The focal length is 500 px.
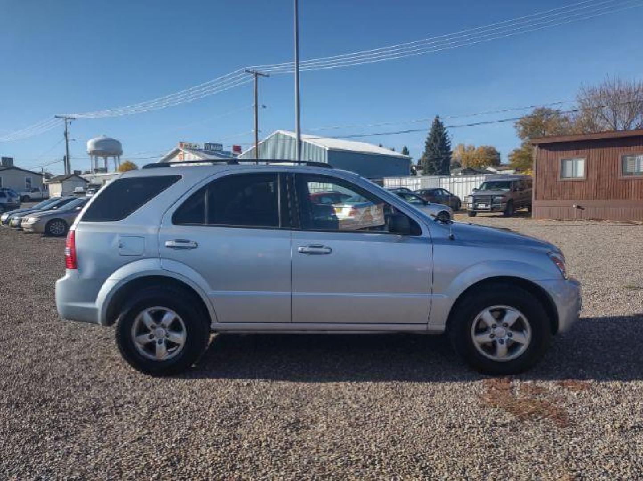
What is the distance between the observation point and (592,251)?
11.7 m

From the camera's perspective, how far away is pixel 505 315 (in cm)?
427

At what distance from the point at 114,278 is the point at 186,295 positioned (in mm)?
620

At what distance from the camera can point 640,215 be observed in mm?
19750

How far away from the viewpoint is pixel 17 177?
234 feet

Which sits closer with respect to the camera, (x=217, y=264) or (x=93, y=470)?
(x=93, y=470)

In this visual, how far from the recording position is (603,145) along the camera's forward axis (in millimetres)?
20000

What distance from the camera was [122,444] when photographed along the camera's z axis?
3.24m

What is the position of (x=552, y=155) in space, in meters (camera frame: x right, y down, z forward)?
(9.84, -3.62, 21.39)

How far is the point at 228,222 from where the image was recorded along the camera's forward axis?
441 cm

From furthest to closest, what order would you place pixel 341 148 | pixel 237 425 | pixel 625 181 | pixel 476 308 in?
pixel 341 148 > pixel 625 181 > pixel 476 308 > pixel 237 425

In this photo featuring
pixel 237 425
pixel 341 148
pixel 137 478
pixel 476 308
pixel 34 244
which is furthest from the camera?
pixel 341 148

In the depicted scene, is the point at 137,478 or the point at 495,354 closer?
the point at 137,478

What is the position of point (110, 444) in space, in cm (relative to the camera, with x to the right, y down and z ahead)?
(-137, 132, 325)

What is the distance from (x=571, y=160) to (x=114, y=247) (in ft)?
68.7

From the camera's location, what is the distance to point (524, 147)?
194 feet

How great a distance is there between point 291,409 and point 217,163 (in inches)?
95.2

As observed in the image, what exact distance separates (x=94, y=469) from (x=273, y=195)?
8.25ft

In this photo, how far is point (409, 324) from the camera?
171 inches

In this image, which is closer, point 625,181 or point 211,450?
point 211,450

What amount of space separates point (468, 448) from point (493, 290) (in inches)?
60.5

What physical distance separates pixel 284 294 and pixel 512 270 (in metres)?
1.95

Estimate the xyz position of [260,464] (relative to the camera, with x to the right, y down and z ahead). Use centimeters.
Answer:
(-37, 134, 300)
